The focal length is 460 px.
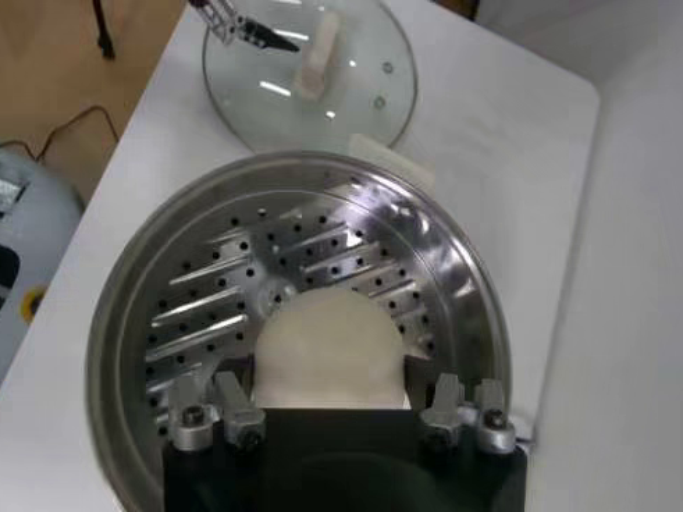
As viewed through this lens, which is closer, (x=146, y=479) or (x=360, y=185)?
(x=146, y=479)

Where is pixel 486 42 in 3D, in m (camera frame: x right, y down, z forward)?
(0.209, -0.311, 0.691)

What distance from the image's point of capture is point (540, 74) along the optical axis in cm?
70.7

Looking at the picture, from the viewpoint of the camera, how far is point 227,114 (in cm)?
55.9

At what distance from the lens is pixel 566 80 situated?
0.72m

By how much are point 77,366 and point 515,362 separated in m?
0.52

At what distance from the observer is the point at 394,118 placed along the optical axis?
0.61 metres

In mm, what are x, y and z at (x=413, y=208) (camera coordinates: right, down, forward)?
(56, -37, 367)

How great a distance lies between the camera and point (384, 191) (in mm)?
369

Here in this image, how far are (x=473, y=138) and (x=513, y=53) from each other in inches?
6.35

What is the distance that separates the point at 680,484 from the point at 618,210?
336 mm

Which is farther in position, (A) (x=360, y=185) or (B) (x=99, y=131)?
(B) (x=99, y=131)

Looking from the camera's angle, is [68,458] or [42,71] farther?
[42,71]

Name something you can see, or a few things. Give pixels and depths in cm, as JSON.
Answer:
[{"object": "steel basket", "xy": [205, 320], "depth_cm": 36.2}]

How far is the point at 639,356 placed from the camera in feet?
1.67

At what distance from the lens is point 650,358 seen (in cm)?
49.7

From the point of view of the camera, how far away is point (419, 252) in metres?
0.41

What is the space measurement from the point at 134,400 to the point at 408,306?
235 millimetres
